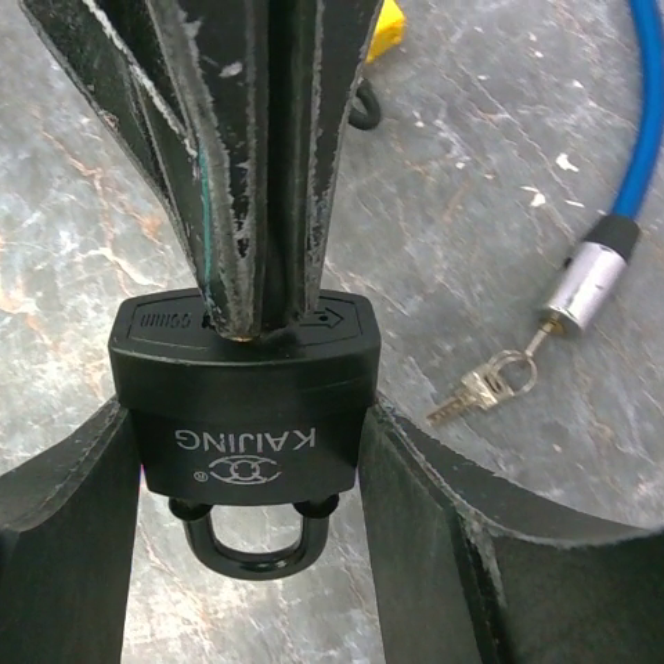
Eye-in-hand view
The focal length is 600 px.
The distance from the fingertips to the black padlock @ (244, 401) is 2.9 centimetres.
